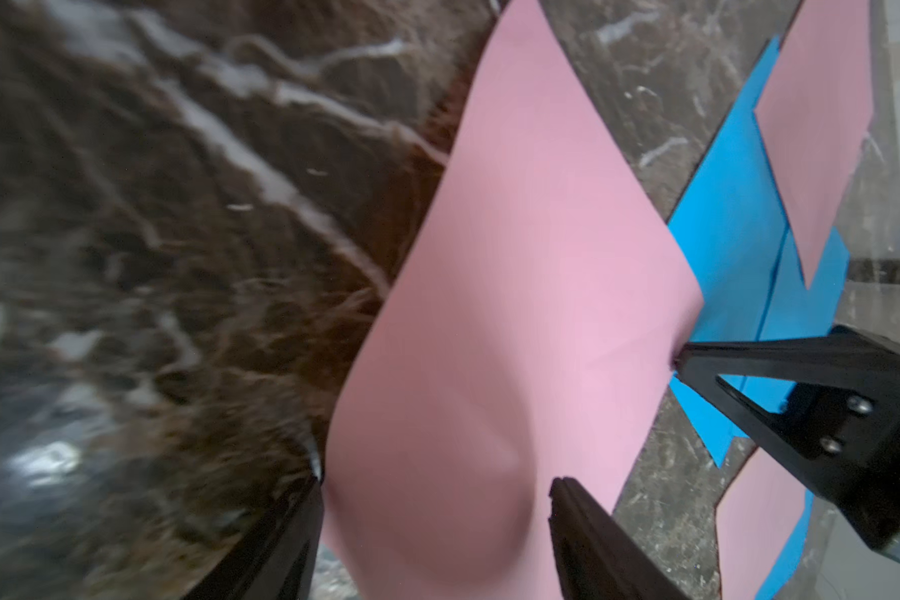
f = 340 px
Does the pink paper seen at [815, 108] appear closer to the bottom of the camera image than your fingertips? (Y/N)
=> N
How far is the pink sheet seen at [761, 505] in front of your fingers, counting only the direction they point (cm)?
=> 12 centimetres
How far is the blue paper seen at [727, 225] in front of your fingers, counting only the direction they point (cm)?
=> 11 centimetres
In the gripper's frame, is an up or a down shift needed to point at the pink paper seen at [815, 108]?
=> up
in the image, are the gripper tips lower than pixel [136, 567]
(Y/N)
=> N
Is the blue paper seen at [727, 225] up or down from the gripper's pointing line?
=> up
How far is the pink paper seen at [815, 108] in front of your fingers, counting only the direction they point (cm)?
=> 16 centimetres
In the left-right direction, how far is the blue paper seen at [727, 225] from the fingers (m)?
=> right by 0.15 metres
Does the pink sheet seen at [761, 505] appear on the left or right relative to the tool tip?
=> right
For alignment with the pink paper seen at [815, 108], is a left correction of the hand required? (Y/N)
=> N
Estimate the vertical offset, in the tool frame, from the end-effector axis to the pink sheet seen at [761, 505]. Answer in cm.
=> down by 18 centimetres
